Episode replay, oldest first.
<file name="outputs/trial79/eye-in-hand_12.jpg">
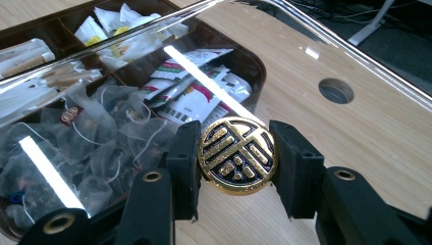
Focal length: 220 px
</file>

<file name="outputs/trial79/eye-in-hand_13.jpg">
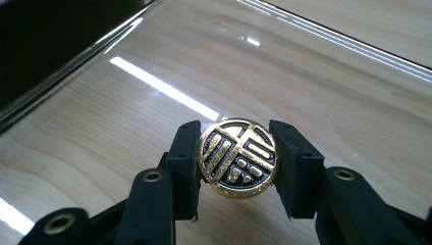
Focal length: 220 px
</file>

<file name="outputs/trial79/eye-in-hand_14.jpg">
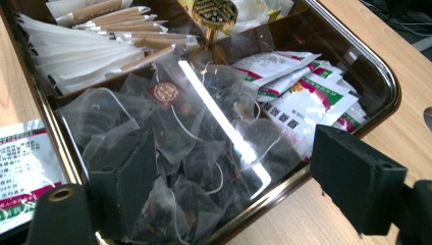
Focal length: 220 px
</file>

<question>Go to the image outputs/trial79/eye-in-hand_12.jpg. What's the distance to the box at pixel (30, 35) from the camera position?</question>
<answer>10.4 inches</answer>
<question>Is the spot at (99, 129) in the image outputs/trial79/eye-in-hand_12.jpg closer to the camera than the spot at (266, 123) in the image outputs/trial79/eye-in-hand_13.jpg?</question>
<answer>No</answer>
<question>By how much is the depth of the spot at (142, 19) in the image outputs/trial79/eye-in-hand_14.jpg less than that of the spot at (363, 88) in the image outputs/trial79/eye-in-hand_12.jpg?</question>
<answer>4.4 inches</answer>
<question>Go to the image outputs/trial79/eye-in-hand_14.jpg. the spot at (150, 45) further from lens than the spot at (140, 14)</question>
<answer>No</answer>
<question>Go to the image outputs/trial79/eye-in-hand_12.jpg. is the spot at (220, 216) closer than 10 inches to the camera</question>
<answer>Yes</answer>
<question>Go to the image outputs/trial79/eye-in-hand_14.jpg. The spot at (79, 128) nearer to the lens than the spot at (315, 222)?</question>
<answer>Yes</answer>
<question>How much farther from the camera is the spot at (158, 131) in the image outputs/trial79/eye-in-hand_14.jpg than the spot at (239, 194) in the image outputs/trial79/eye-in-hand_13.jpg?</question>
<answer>2.4 inches</answer>
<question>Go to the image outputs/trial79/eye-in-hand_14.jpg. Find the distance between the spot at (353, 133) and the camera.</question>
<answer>6.3 inches</answer>
